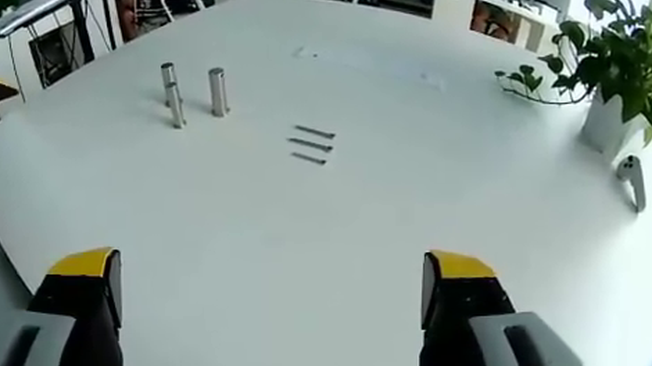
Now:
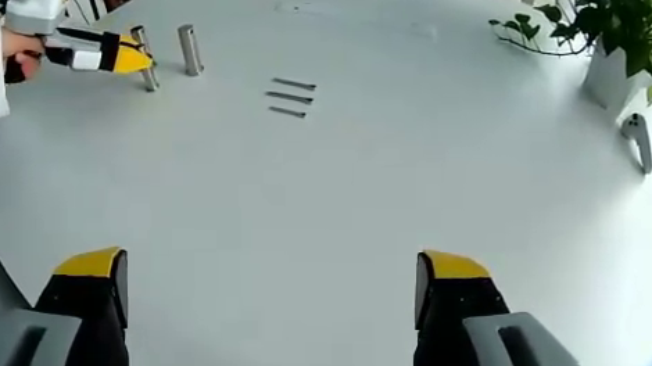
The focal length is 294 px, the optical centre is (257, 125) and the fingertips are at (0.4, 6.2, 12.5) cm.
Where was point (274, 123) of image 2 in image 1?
[295, 168]
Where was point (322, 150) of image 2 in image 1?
[340, 195]
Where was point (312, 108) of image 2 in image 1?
[332, 156]
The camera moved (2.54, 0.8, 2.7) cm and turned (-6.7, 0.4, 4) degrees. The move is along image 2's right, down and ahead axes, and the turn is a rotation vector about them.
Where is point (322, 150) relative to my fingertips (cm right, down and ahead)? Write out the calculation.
Same point in image 1: (340, 195)
Lens distortion: too large to triangulate
Depth ~ 25.9 cm
Right of the camera = (x - centre x) * depth / focal length = (322 - 257) * 25.9 / 294 = 5.7 cm
Down from the camera = (y - centre y) * depth / focal length = (150 - 125) * 25.9 / 294 = 2.2 cm
From the fingertips = (right, down, depth) - fingertips = (5.7, 2.2, 25.9) - (0.4, 6.2, 12.5) = (5.3, -4.0, 13.4) cm
Between the fingers? no
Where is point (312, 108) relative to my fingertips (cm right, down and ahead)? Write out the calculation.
Same point in image 1: (332, 156)
Lens distortion: small
With the camera's turn undone = (332, 156) rotated by (6.7, -0.4, -4) degrees = (330, 116)
Disparity in x = 330 - 312 = 18 px
Pixels from centre = 330 - 257 = 73 px
Depth = (focal length * move right - pixels from centre * move ahead) / disparity = (294 * 2.54 - 73 * 2.7) / 18 = (746.76 - 197.1) / 18 = 549.66 / 18 = 30.5 cm
Right of the camera = (x - centre x) * depth / focal length = (312 - 257) * 30.5 / 294 = 5.7 cm
Down from the camera = (y - centre y) * depth / focal length = (108 - 125) * 30.5 / 294 = -1.8 cm
From the fingertips = (right, down, depth) - fingertips = (5.7, -1.8, 30.5) - (0.4, 6.2, 12.5) = (5.3, -8.0, 18.0) cm
Between the fingers? no
